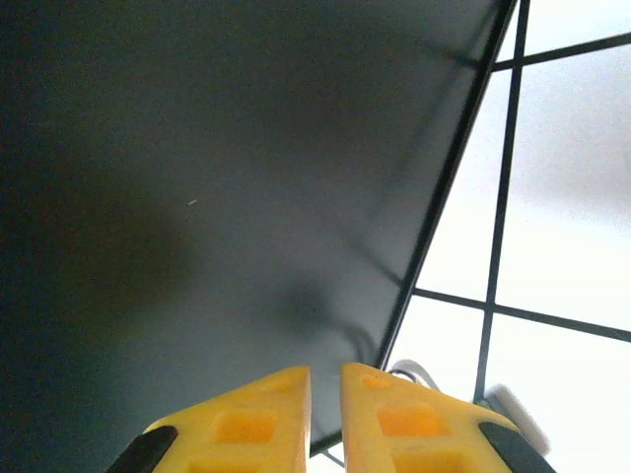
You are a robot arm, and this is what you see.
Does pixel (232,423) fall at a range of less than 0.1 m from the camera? yes
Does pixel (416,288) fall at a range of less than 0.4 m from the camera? yes
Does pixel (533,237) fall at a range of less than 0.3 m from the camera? yes
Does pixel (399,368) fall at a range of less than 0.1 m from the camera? no
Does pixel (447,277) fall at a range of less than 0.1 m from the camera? no
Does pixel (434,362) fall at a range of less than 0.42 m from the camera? yes
